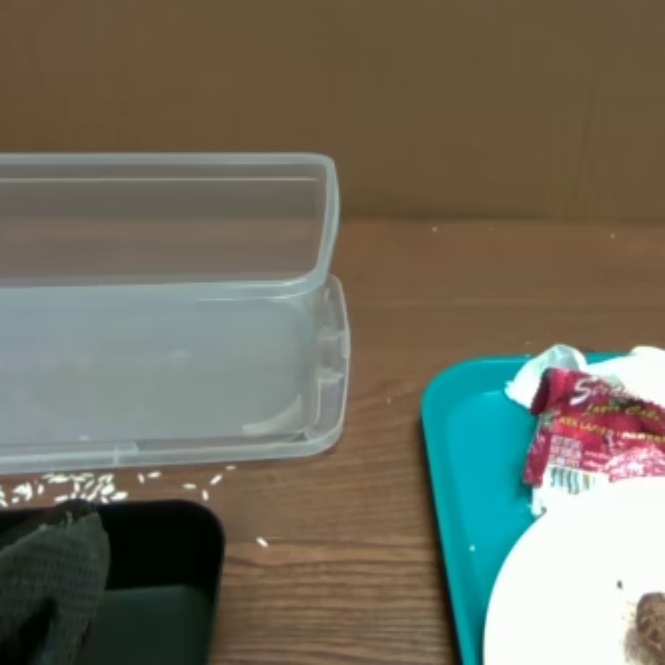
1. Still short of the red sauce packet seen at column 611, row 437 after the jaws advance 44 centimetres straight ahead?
no
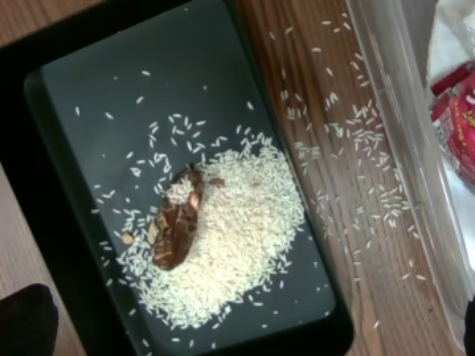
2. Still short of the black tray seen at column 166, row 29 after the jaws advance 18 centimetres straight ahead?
yes
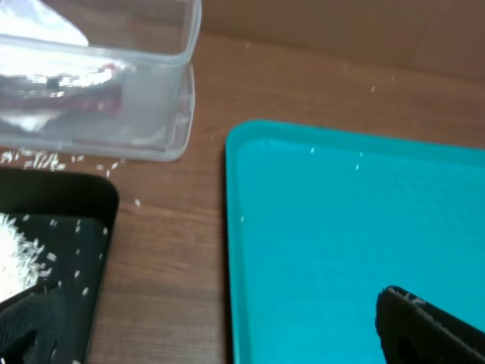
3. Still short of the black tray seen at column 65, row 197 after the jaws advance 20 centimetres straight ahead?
no
